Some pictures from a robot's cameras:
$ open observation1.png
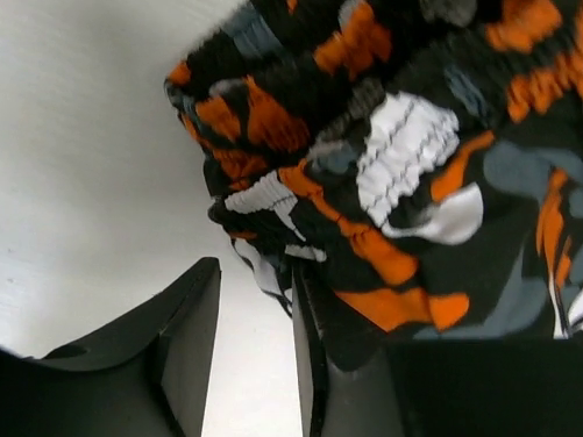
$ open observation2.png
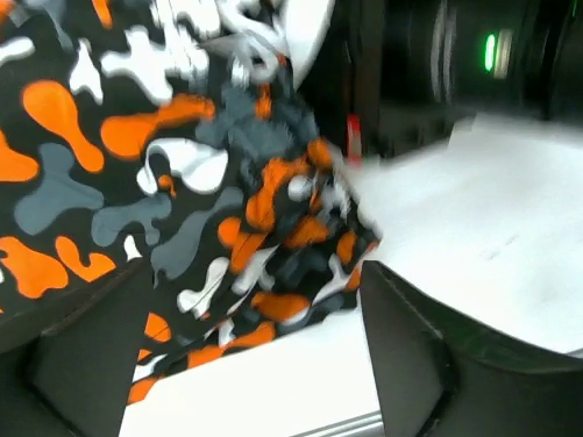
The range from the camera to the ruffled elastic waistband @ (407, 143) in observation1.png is 113 mm.
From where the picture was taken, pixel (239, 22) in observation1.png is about 139 mm away.
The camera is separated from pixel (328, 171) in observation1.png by 117 mm.
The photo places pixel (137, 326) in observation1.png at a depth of 89 mm.
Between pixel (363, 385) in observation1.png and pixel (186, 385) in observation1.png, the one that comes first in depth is pixel (363, 385) in observation1.png.
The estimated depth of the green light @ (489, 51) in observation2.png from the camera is 148 mm.
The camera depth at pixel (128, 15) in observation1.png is 133 mm.
